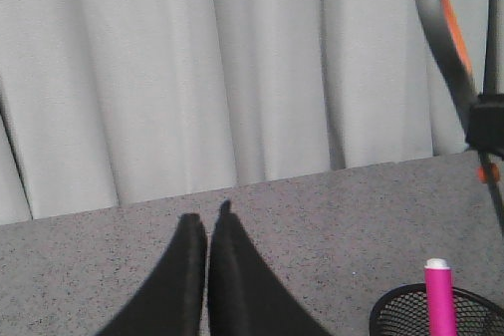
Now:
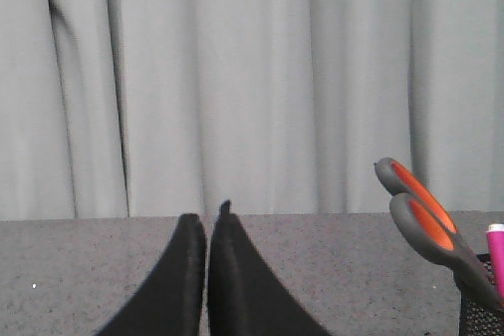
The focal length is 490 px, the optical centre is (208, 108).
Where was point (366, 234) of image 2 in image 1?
[285, 210]
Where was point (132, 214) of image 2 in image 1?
[35, 216]
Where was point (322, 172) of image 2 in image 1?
[238, 144]
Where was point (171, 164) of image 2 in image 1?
[73, 157]
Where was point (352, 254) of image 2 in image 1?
[272, 240]
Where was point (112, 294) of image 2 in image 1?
out of view
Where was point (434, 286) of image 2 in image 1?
[353, 274]
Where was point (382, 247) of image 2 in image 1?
[302, 226]
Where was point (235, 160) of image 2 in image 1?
[145, 141]
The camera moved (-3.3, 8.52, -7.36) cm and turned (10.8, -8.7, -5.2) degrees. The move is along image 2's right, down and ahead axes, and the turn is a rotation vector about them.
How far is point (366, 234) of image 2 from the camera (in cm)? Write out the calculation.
In image 1: (285, 210)
Lens distortion: small
With the camera's turn undone = (285, 210) rotated by (-10.8, 8.7, 5.2) degrees = (356, 328)
Shift in y = 328 - 234 = 94 px
Pixels from centre = 328 - 108 = 220 px
Depth = (focal length * move down - pixels from centre * move ahead) / shift = (490 * 8.52 - 220 * (-7.36)) / 94 = (4174.8 - (-1619.2)) / 94 = 5794 / 94 = 61.6 cm
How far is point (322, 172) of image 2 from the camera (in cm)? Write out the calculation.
In image 1: (238, 144)
Lens distortion: small
With the camera's turn undone = (238, 144) rotated by (-10.8, 8.7, 5.2) degrees = (308, 247)
Shift in y = 247 - 172 = 75 px
Pixels from centre = 247 - 108 = 139 px
Depth = (focal length * move down - pixels from centre * move ahead) / shift = (490 * 8.52 - 139 * (-7.36)) / 75 = (4174.8 - (-1023.04)) / 75 = 5197.84 / 75 = 69.3 cm
